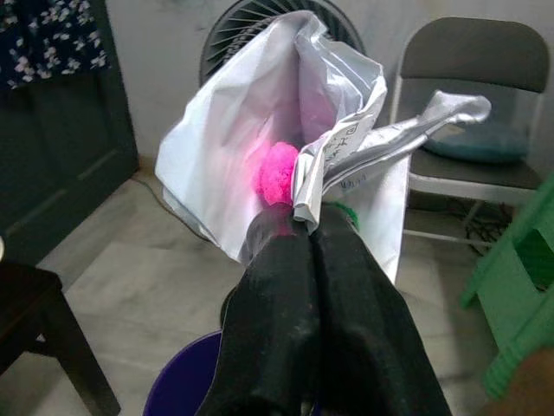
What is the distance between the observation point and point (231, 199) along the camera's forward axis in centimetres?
11.2

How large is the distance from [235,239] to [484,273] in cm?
102.1

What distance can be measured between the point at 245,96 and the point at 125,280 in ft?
3.468

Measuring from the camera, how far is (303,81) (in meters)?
0.129

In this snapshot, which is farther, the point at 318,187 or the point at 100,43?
the point at 100,43

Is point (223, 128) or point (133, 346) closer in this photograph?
point (223, 128)

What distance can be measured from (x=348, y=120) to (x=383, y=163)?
0.090 feet

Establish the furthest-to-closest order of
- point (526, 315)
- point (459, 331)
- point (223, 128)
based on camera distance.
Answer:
point (459, 331) → point (526, 315) → point (223, 128)

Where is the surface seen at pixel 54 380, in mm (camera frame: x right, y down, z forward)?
(-523, 405, 830)

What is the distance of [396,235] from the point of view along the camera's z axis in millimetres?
124

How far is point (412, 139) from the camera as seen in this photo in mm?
108

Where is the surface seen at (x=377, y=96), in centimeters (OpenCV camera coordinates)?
(2.9, -3.2, 10.0)

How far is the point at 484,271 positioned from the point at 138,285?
972 millimetres

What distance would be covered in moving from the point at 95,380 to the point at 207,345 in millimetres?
272

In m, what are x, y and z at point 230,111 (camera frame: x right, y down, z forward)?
(-0.015, -0.032, 0.117)

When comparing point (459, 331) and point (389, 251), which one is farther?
point (459, 331)

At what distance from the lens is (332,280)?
6.3 cm

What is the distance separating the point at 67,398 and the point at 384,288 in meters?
0.989

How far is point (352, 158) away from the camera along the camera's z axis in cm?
10.7

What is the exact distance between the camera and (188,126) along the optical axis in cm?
10.7

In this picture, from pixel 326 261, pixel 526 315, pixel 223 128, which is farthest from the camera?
pixel 526 315

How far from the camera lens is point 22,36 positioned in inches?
35.18

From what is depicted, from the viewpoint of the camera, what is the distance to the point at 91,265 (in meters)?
1.090
